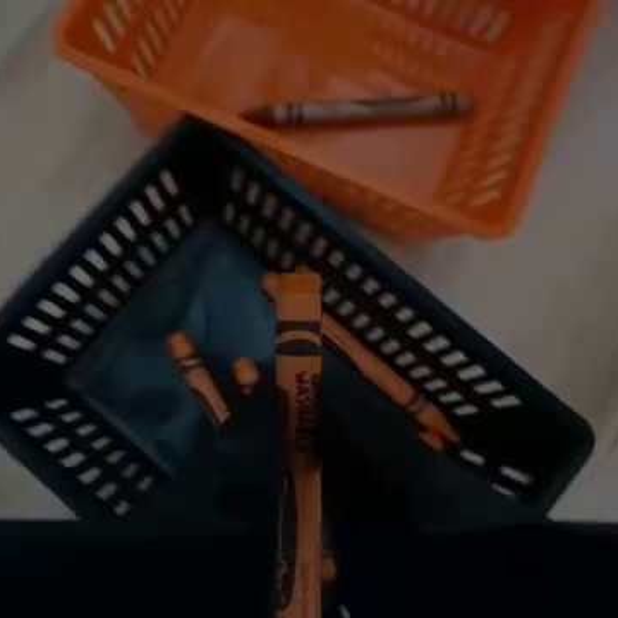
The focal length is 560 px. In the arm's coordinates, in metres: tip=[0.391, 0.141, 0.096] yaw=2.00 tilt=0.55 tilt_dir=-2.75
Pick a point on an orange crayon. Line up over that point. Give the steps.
Orange crayon: pixel (290, 371)
Where the gripper would land: (270, 412)
Offset right in the image ≈ -0.003 m
Offset up in the image ≈ 0.006 m
Image right, in the arm's axes = (cos(yaw), sin(yaw)) = (cos(2.00), sin(2.00)) = (-0.416, 0.909)
Image up, in the arm's axes = (-sin(yaw), cos(yaw)) = (-0.909, -0.416)
Move = offset right * image right + offset up * image up = -0.003 * (-0.416, 0.909) + 0.006 * (-0.909, -0.416) = (-0.004, -0.005) m
Goal = tip + move = (0.391, 0.141) + (-0.004, -0.005) = (0.387, 0.136) m
Distance to move = sqrt((-0.004)^2 + (-0.005)^2) = 0.006 m
Already lined up (within 0.02 m)? 0.006 < 0.02, so yes
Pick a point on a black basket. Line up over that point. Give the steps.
Black basket: pixel (50, 371)
Where the gripper would land: (270, 412)
Offset right in the image ≈ -0.079 m
Offset up in the image ≈ 0.013 m
Image right, in the arm's axes = (cos(yaw), sin(yaw)) = (cos(2.00), sin(2.00)) = (-0.416, 0.909)
Image up, in the arm's axes = (-sin(yaw), cos(yaw)) = (-0.909, -0.416)
Move = offset right * image right + offset up * image up = -0.079 * (-0.416, 0.909) + 0.013 * (-0.909, -0.416) = (0.021, -0.077) m
Goal = tip + move = (0.391, 0.141) + (0.021, -0.077) = (0.412, 0.064) m
Distance to move = sqrt(0.021^2 + (-0.077)^2) = 0.080 m
Already lined up (within 0.02 m)? 0.080 >= 0.02, so no
